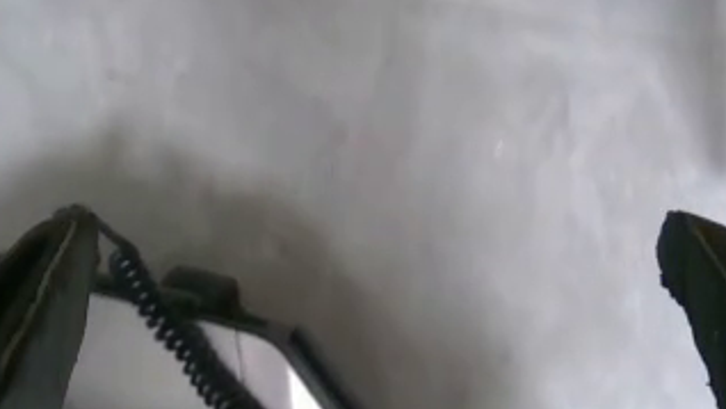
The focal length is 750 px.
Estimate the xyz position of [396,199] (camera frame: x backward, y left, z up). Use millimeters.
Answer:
(-687, -30, 3)

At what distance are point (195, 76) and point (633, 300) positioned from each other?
0.455m

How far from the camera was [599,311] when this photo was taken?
0.663 metres

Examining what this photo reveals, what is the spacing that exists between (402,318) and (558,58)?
270 mm

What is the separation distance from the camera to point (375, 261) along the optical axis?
0.689 meters

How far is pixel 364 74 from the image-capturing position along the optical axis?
69.9 centimetres

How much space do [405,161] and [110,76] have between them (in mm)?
308

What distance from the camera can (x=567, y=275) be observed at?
668 millimetres

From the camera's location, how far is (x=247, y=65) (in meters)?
0.718

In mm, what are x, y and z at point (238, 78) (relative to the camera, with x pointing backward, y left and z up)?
(-719, 120, 120)

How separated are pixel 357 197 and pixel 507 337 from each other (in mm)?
186

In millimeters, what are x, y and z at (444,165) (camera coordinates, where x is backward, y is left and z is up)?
(-683, -73, 34)

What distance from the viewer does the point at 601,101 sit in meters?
0.667

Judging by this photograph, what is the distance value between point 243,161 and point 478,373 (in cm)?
29.5

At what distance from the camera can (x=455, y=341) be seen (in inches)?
26.66

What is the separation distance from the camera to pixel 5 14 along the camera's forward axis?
76.5 centimetres

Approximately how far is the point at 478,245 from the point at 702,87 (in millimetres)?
231

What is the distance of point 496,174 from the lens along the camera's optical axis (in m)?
0.676
